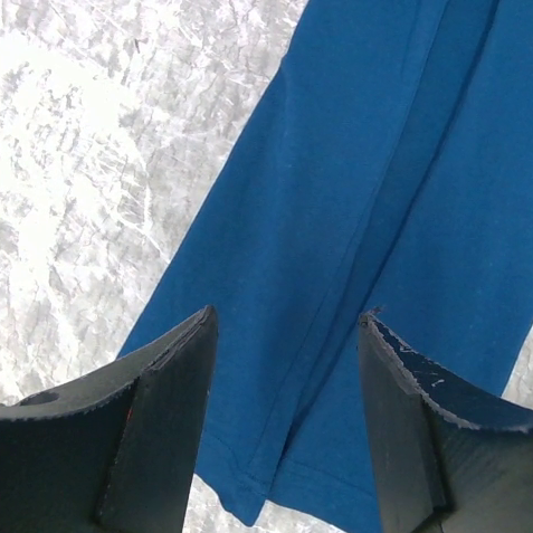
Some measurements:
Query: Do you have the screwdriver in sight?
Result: no
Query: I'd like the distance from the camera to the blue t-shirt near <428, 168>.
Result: Depth: 27.2 cm.
